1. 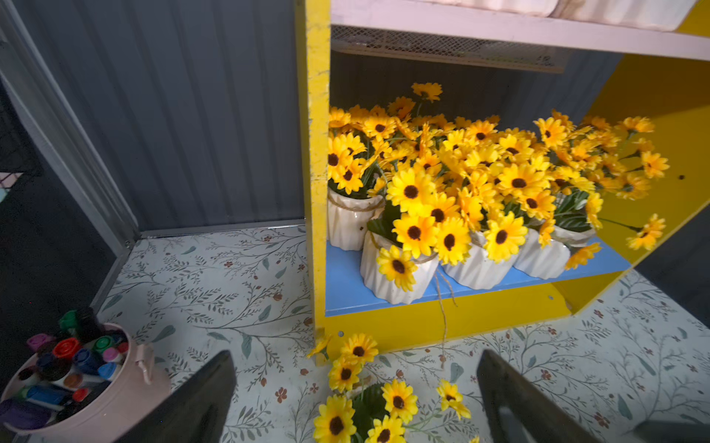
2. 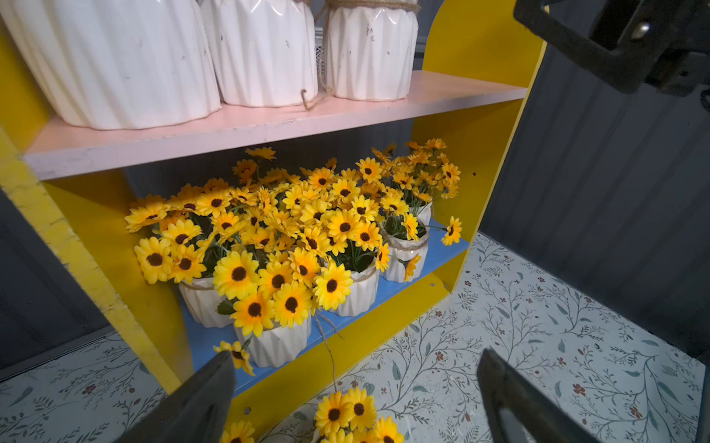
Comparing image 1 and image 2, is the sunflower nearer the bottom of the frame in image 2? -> No.
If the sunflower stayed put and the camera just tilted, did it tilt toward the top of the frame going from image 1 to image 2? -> No.
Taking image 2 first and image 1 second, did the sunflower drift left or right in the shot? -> Right.
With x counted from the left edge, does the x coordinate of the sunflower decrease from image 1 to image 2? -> Yes.
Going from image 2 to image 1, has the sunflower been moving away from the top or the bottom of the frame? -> The top.
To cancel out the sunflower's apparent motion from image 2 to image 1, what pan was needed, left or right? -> Right.
